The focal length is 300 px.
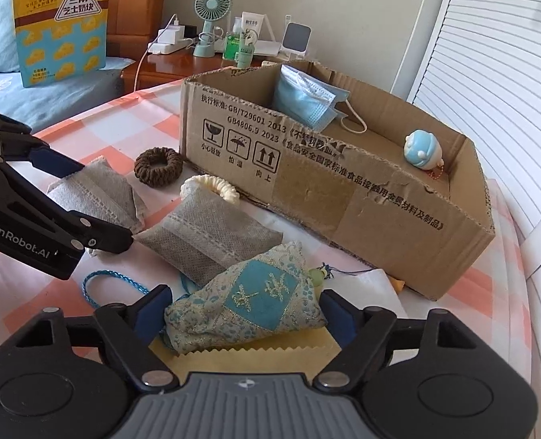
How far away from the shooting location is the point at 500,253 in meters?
0.273

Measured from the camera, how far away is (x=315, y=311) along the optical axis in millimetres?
138

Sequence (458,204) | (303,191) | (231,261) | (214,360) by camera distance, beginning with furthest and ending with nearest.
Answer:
1. (458,204)
2. (303,191)
3. (231,261)
4. (214,360)

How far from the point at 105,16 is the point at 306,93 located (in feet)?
2.067

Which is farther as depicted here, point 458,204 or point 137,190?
point 458,204

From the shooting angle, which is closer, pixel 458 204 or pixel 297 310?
pixel 297 310

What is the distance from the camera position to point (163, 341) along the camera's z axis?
0.134 m

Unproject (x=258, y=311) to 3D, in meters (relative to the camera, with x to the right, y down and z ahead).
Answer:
(-0.005, 0.042, 0.132)

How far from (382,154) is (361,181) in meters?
0.186

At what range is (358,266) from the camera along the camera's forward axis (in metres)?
0.216

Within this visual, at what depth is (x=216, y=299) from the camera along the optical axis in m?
0.133

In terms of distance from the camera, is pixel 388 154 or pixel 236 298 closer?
pixel 236 298

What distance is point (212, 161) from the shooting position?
242mm

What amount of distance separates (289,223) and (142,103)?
25.3 centimetres

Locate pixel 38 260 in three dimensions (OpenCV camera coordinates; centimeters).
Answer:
(-9.9, 1.7, 10.0)

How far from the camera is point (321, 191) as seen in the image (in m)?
0.204

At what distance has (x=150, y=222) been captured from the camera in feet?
0.673

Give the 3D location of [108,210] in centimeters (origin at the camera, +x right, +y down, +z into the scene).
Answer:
(-11.1, -0.6, 18.5)

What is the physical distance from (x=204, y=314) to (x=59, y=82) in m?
0.740

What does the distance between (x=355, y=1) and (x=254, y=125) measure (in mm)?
891

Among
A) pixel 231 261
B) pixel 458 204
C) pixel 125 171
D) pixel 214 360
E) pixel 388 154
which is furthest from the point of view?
pixel 388 154

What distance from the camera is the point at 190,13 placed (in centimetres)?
82.4

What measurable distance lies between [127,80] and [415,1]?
0.913 metres
